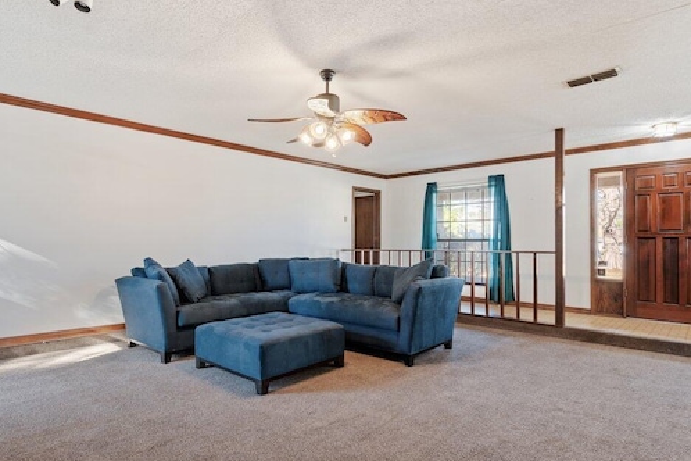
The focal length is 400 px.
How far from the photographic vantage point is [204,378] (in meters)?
3.11

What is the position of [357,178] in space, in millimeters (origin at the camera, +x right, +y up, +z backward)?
(204, 979, -7692)

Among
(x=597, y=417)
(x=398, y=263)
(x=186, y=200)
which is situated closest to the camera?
(x=597, y=417)

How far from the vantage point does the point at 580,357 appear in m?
3.86

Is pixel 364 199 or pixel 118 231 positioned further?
pixel 364 199

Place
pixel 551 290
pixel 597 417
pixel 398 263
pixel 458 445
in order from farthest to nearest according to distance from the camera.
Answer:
1. pixel 398 263
2. pixel 551 290
3. pixel 597 417
4. pixel 458 445

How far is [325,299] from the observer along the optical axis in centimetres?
433

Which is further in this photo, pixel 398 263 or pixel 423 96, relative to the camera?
pixel 398 263

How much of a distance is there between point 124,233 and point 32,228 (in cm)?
86

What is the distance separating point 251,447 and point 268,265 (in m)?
3.34

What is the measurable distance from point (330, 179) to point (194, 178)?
2619mm

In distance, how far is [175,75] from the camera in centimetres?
332

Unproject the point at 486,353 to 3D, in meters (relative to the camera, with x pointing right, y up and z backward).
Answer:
(1.36, -1.20, -3.95)

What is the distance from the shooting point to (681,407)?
107 inches

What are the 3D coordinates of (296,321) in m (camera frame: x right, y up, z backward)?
(-0.43, -0.79, -3.45)

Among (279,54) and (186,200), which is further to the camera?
(186,200)

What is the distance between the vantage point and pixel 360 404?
8.67ft

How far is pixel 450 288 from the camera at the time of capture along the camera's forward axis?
4.01 m

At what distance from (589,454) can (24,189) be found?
4913 millimetres

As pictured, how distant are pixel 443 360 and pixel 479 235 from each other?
3.71 metres

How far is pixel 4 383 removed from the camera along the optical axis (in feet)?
9.42

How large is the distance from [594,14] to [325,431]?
115 inches

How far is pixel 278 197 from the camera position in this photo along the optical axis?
623 centimetres
